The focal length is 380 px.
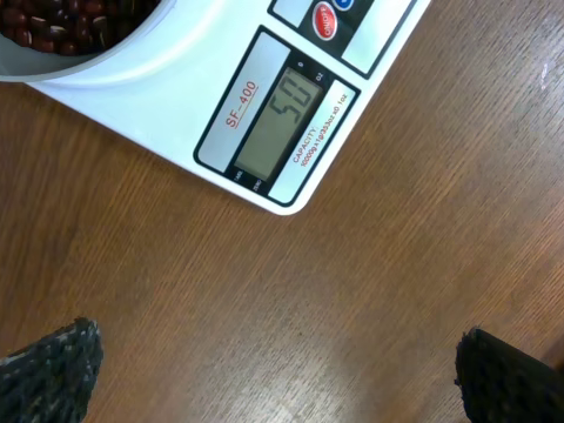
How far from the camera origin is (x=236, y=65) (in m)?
0.17

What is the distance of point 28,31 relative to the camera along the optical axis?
145 millimetres

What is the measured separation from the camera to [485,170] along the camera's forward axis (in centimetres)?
21.2

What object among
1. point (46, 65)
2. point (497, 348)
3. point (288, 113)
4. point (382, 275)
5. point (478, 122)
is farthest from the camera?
point (382, 275)

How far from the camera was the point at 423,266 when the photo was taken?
0.23 m

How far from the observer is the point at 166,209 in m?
0.21

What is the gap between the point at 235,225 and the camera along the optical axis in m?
0.21

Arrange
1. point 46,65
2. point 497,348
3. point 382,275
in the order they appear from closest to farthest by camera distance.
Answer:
point 497,348 < point 46,65 < point 382,275

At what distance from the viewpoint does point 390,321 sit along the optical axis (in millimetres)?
237

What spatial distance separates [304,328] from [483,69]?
0.18 meters

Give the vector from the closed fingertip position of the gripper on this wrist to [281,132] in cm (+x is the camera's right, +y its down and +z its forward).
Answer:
(0.0, -7.2, 8.8)

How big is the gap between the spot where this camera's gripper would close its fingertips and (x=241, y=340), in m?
0.15

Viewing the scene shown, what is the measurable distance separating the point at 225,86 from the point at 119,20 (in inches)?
1.91

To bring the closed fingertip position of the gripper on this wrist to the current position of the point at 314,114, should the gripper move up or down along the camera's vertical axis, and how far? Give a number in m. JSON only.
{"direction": "up", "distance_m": 0.080}

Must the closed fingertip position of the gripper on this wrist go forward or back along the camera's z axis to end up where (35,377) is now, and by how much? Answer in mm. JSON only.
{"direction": "back", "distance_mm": 22}

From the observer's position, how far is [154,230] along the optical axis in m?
0.21

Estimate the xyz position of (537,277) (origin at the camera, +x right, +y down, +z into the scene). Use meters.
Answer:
(0.159, 0.041, 0.233)

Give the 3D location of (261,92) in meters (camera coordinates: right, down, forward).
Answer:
(-0.009, -0.055, 0.176)

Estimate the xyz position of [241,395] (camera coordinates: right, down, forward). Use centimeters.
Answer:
(-2.7, 12.0, 24.8)

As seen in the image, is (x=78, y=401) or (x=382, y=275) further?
(x=382, y=275)

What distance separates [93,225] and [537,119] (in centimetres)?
25.1

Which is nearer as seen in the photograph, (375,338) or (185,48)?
(185,48)

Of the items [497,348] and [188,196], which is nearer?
[497,348]

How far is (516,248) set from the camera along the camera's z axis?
227 millimetres

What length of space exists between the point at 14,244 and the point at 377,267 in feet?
0.68

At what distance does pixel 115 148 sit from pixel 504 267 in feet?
0.77

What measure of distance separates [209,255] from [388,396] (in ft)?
0.51
